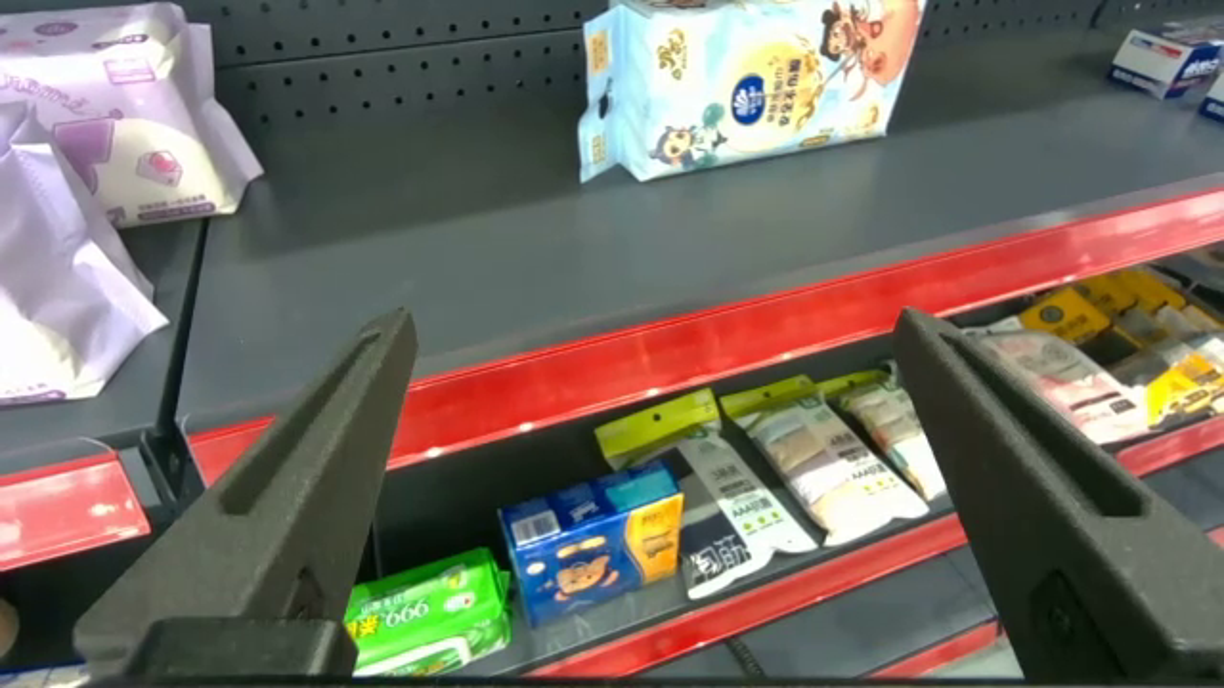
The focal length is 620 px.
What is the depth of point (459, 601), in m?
0.54
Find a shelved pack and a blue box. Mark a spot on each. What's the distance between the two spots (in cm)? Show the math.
Shelved pack: pixel (729, 79), depth ≈ 39.3 cm
Blue box: pixel (593, 536), depth ≈ 55.2 cm
Difference in the image plane ≈ 34.8 cm
Depth difference = 55.2 - 39.3 = 15.9 cm
Distance = √(difference in the image plane² + depth difference²) = √(34.8² + 15.9²) = 38.3 cm
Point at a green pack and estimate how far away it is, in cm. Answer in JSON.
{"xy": [427, 620], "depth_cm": 53.3}
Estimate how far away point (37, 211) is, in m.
0.26
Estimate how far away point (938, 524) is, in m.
0.71
